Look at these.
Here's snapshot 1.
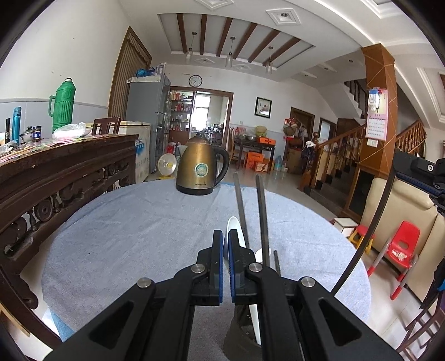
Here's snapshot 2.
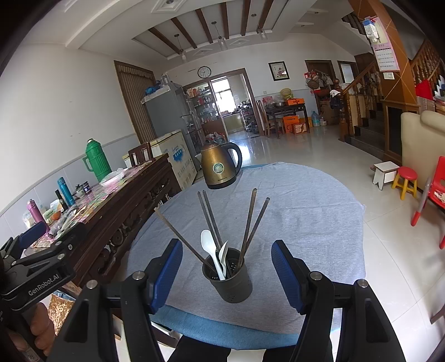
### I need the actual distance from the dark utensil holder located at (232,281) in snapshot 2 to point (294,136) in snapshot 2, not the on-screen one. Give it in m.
The estimated distance from point (294,136) in snapshot 2 to the dark utensil holder located at (232,281) in snapshot 2 is 3.93 m.

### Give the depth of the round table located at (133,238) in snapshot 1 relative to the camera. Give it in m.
In camera coordinates, the round table located at (133,238) in snapshot 1 has a depth of 0.34 m.

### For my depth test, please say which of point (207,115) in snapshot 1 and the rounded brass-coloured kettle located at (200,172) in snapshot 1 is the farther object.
Of the pair point (207,115) in snapshot 1 and the rounded brass-coloured kettle located at (200,172) in snapshot 1, the one farther out is point (207,115) in snapshot 1.

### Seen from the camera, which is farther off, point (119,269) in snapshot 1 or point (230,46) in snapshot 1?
For point (119,269) in snapshot 1 versus point (230,46) in snapshot 1, the deeper object is point (230,46) in snapshot 1.

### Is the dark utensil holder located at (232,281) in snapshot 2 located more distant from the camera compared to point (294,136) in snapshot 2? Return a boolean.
False

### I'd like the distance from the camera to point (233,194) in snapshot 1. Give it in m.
Point (233,194) in snapshot 1 appears at a camera distance of 0.70 m.

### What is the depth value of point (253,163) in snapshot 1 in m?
Point (253,163) in snapshot 1 has a depth from the camera of 4.31 m.

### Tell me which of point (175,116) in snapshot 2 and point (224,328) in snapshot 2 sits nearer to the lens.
Comparing point (175,116) in snapshot 2 with point (224,328) in snapshot 2, the nearer to the camera is point (224,328) in snapshot 2.

